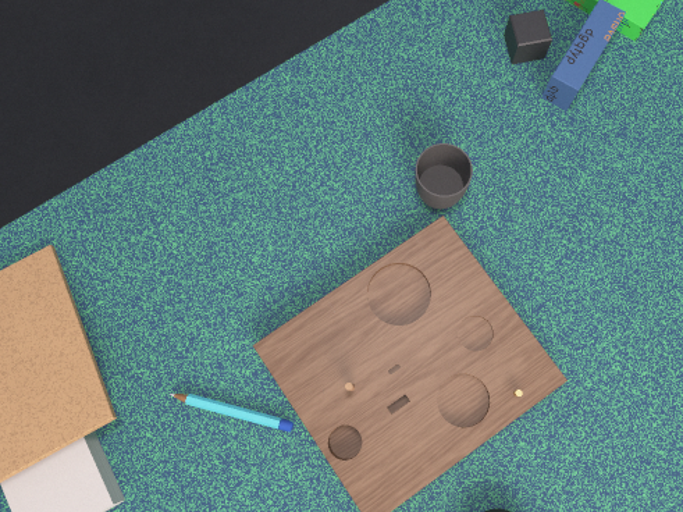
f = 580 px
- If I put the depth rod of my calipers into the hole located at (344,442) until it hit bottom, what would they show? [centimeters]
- 1.5 cm
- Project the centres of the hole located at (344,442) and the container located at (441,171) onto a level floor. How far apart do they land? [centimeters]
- 23.6 cm
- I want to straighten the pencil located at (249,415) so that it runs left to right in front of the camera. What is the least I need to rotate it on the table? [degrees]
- 16 deg
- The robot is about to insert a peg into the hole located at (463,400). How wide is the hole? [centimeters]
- 4.3 cm
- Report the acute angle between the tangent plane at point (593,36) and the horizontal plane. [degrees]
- 0 deg
